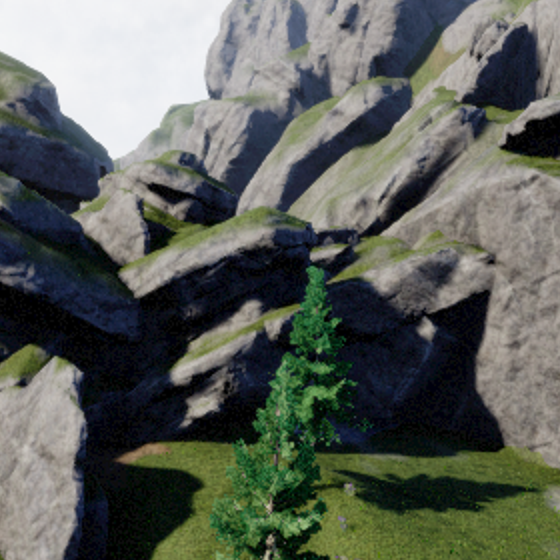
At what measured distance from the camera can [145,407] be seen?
129 ft

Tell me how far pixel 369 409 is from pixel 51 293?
22.1 metres

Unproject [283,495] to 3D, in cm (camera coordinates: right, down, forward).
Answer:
(3, 626, 2106)

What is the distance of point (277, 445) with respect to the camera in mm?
20682

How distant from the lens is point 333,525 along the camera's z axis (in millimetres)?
31592

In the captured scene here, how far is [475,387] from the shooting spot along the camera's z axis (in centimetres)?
4590

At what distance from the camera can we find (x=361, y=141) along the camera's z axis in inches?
2969

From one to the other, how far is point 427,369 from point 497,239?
390 inches

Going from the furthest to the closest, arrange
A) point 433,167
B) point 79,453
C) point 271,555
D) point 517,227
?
point 433,167 > point 517,227 > point 79,453 > point 271,555

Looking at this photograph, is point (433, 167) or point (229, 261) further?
point (433, 167)

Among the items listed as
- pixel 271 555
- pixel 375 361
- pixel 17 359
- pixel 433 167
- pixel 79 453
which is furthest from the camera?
pixel 433 167

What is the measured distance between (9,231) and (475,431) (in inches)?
1278

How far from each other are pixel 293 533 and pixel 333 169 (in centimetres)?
5699

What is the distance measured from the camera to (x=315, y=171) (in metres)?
75.1

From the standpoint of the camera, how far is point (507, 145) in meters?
45.9

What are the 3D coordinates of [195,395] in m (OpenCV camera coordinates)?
(-4.95, 6.18, 38.32)

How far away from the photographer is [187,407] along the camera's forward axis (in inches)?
1515

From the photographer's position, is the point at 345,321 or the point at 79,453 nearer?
the point at 79,453

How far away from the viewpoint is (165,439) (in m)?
38.6

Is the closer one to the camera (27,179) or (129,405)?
(129,405)

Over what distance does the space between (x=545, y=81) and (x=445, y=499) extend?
47075 millimetres

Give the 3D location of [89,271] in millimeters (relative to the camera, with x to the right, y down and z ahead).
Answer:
(-11288, -786, 37698)

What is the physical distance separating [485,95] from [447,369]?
105 feet
